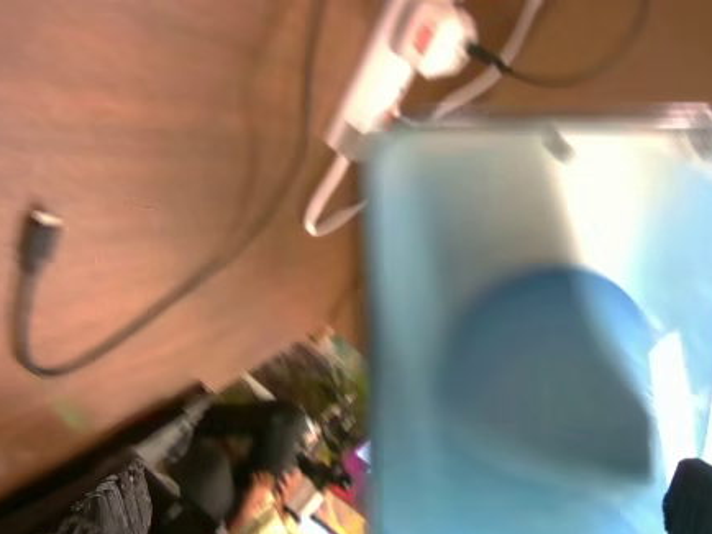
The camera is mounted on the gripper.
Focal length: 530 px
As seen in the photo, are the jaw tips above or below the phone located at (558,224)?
below
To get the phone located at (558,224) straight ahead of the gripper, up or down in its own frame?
up
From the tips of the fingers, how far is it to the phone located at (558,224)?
54 millimetres
